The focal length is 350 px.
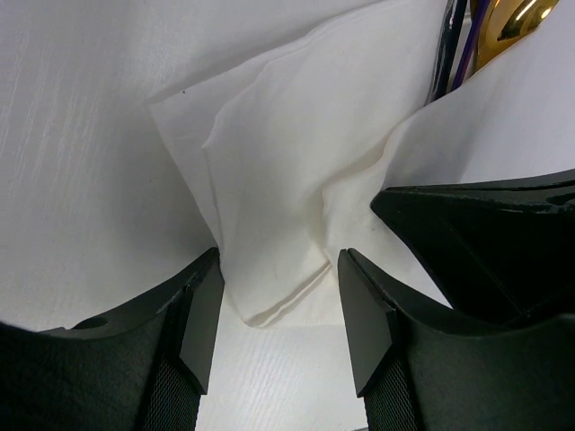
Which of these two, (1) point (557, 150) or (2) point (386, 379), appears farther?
(1) point (557, 150)

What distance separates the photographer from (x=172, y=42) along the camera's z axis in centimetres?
11.0

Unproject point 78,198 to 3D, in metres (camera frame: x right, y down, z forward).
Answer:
(-0.068, -0.006, 0.114)

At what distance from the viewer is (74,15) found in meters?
0.096

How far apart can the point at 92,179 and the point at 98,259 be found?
30 millimetres

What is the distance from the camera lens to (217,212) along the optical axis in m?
0.141

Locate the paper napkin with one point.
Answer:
[287, 162]

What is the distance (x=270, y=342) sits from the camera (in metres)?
0.186

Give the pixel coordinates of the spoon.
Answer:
(517,22)

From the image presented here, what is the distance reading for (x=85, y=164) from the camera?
11.1 centimetres

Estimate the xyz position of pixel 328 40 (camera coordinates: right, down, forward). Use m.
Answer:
(0.016, -0.069, 0.136)

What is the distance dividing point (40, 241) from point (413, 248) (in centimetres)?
15.1

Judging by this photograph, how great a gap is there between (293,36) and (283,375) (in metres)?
0.173

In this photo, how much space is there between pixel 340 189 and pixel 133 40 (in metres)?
0.103

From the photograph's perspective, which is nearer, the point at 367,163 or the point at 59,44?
the point at 59,44

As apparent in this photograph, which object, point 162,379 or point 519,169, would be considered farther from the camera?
point 519,169

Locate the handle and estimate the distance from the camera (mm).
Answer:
(454, 45), 166 mm

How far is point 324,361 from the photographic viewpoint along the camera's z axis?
0.216 metres

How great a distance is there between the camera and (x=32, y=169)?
105mm

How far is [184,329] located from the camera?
0.091 m
